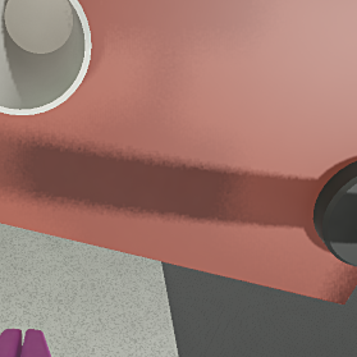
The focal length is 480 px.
> What's the distance to the cup @ (17,38) from the camera position? Answer in a sentence.
I'd estimate 30.1 centimeters.
> What's the distance to the spot at (277,95) from the camera position? Answer in a sentence.
I'd estimate 35.1 centimeters.
> What's the distance to the spot at (296,56) from the camera position? Answer in a sentence.
I'd estimate 34.0 centimeters.
> What's the distance to the spot at (88,355) from the camera position? Answer in a sentence.
I'd estimate 74.0 centimeters.
> What's the distance to the spot at (324,25) from the camera position? Answer in a sentence.
I'd estimate 33.4 centimeters.
> What's the distance to the spot at (247,158) from the camera position? Answer in a sentence.
I'd estimate 36.9 centimeters.
> I want to know how far the spot at (218,310) is from the camera. Answer in a sentence.
The spot at (218,310) sits about 151.8 centimeters away.
